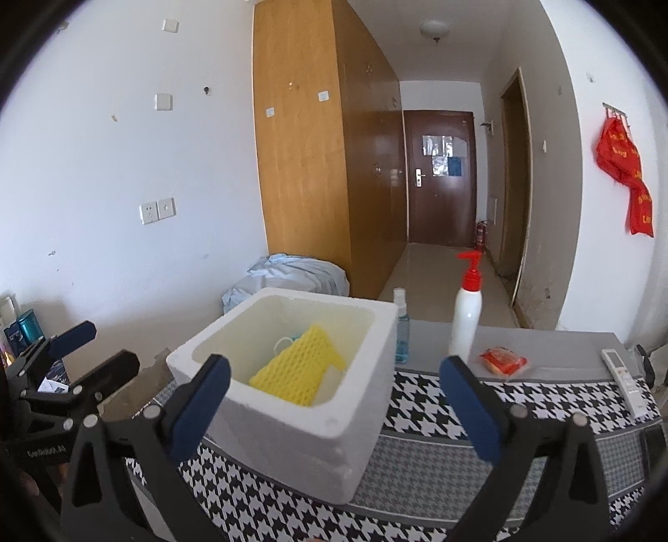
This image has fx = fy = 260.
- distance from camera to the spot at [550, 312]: 1.108m
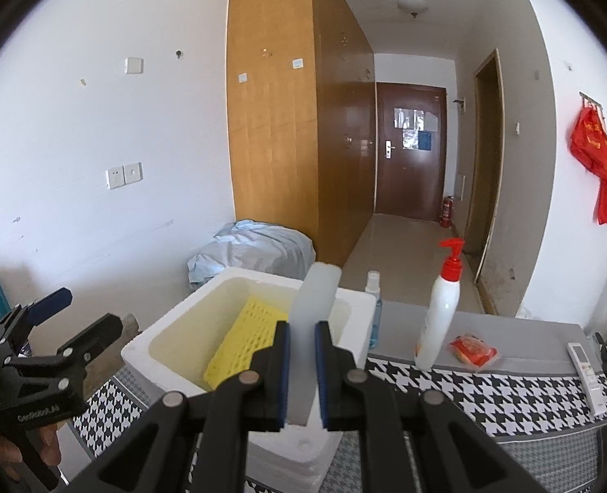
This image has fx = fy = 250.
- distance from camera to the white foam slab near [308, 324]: 0.123m
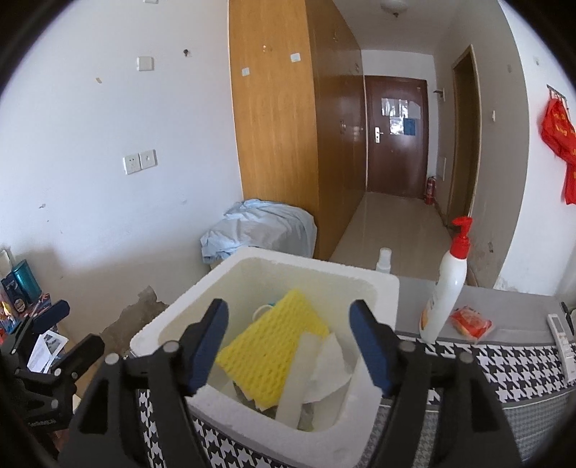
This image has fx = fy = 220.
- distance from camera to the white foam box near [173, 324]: 0.156m
